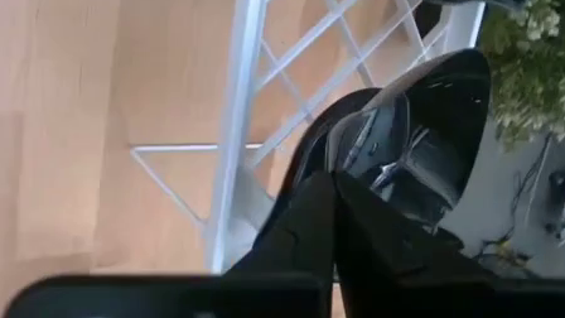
The camera is separated from the glossy black plate at column 424, row 139 by 0.15 m.
Weighing point column 83, row 68 against point column 555, row 183 for camera distance, the nearer is point column 83, row 68.
The range from the camera to point column 385, row 227 is 0.08 m.
Looking through the camera, point column 28, row 269 is about 0.28 m away.
From the viewpoint of this photo, point column 160, row 123 is 0.29 m away.
